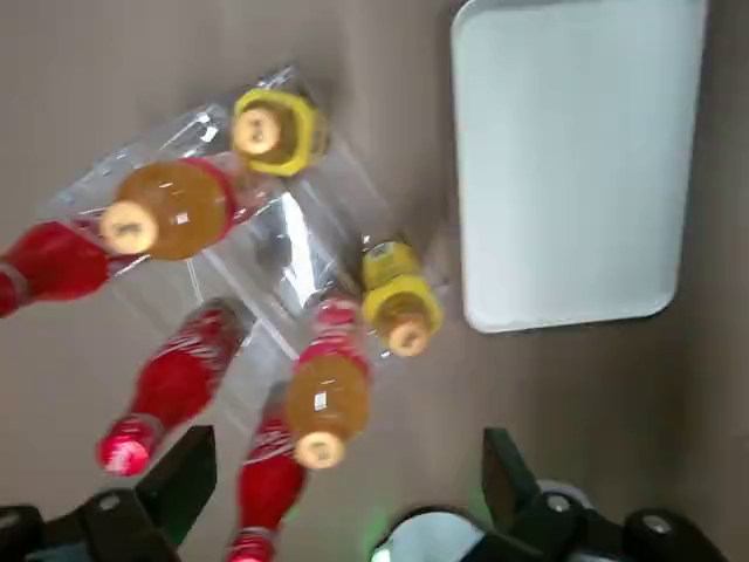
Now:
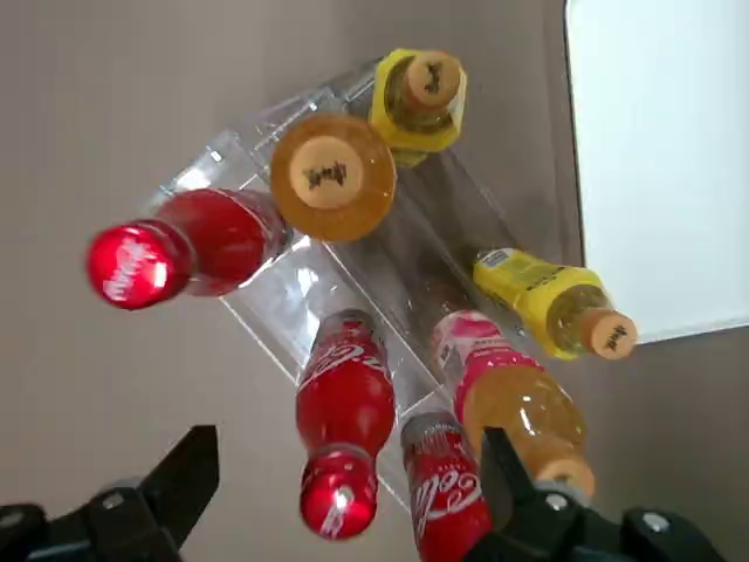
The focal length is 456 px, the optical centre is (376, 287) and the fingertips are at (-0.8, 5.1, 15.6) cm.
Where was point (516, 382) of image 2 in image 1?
[325, 369]
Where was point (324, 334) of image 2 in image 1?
[189, 318]
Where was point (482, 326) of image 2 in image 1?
[340, 314]
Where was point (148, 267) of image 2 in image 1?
out of view
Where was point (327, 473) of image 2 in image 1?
[119, 433]
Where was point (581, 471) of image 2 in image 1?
[331, 441]
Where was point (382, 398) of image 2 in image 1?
[191, 380]
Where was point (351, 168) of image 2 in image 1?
[146, 225]
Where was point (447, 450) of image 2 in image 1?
[278, 414]
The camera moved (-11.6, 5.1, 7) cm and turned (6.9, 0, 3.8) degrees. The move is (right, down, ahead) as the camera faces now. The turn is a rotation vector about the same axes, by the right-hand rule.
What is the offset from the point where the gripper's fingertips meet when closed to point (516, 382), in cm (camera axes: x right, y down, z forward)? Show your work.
Same point in image 1: (325, 369)
Lens distortion: small
With the camera's turn undone = (325, 369) rotated by (-6.9, 0, -3.8) degrees = (331, 431)
Parallax in x = 331 − 516 = -185 px
Pixels from centre = 331 − 376 = -45 px
Depth = (focal length × move right − pixels from centre × move ahead) ÷ parallax = (456 × (-11.6) − (-45) × 7) ÷ (-185) = (-5289.6 − (-315)) ÷ (-185) = -4974.6 ÷ (-185) = 26.9 cm
Right of the camera = (x − centre x) × depth ÷ focal length = (516 − 376) × 26.9 ÷ 456 = 8.3 cm
Down from the camera = (y − centre y) × depth ÷ focal length = (382 − 287) × 26.9 ÷ 456 = 5.6 cm
Offset = (right, down, depth) − fingertips = (8.3, 5.6, 26.9) − (-0.8, 5.1, 15.6) = (9.1, 0.5, 11.3) cm
Would the fingertips close on that exact spot? no
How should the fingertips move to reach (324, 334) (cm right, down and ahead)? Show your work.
Same point in image 1: (189, 318)
Lens distortion: small
With the camera's turn undone = (189, 318) rotated by (-6.9, 0, -3.8) degrees = (190, 387)
Parallax in x = 190 − 324 = -134 px
Pixels from centre = 190 − 376 = -186 px
Depth = (focal length × move right − pixels from centre × move ahead) ÷ parallax = (456 × (-11.6) − (-186) × 7) ÷ (-134) = (-5289.6 − (-1302)) ÷ (-134) = -3987.6 ÷ (-134) = 29.8 cm
Right of the camera = (x − centre x) × depth ÷ focal length = (324 − 376) × 29.8 ÷ 456 = -3.4 cm
Down from the camera = (y − centre y) × depth ÷ focal length = (334 − 287) × 29.8 ÷ 456 = 3.1 cm
Offset = (right, down, depth) − fingertips = (-3.4, 3.1, 29.8) − (-0.8, 5.1, 15.6) = (-2.6, -2.0, 14.2) cm
Would the fingertips close on that exact spot? no
